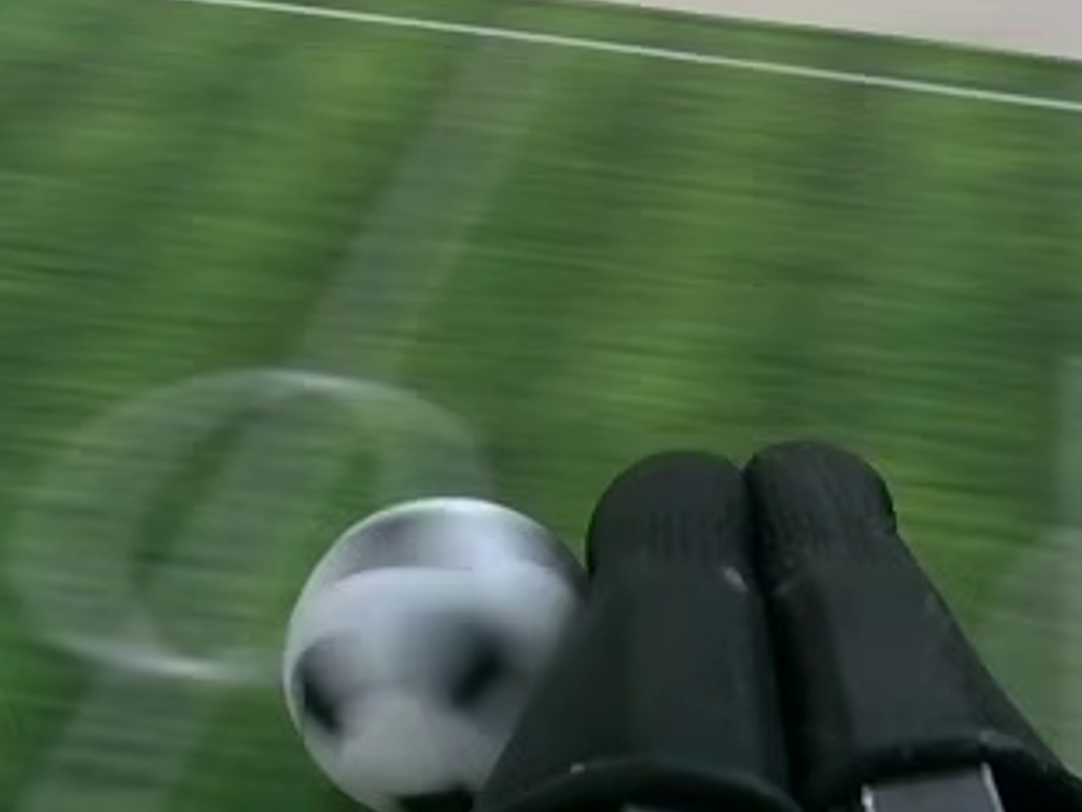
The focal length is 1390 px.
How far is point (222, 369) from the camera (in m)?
0.14
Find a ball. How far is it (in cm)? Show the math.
Location: (435, 610)
Endpoints: (340, 787), (488, 506)
Size in the image = sqrt((488 - 340)**2 + (787 - 506)**2) = 318 px
True size ~ 2.3 cm
Distance = focal length * true size / size in the image = 1390 * 2.3 / 318 = 10.1 cm
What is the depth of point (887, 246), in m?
0.15
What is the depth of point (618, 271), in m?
0.15
